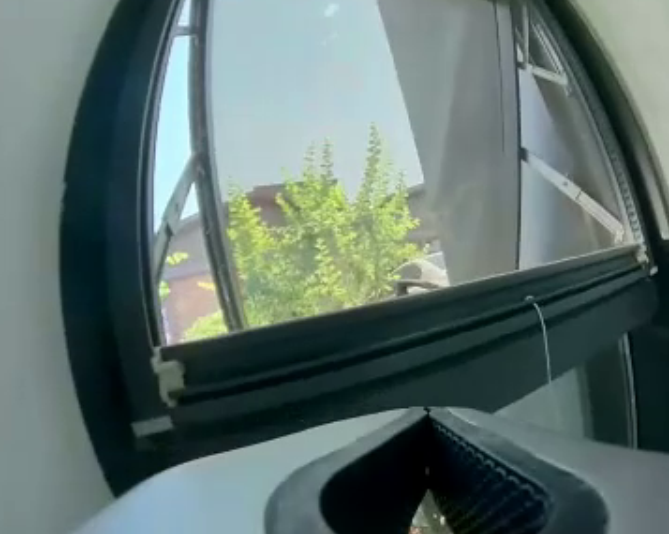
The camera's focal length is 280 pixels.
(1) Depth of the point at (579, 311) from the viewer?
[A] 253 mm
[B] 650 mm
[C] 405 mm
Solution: [A] 253 mm
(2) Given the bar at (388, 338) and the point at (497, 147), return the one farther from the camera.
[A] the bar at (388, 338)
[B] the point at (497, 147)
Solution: [B] the point at (497, 147)
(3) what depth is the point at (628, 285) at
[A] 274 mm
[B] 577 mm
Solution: [A] 274 mm
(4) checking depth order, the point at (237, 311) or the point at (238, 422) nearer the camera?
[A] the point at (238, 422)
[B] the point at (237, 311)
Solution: [A] the point at (238, 422)
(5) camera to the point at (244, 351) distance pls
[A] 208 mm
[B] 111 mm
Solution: [A] 208 mm
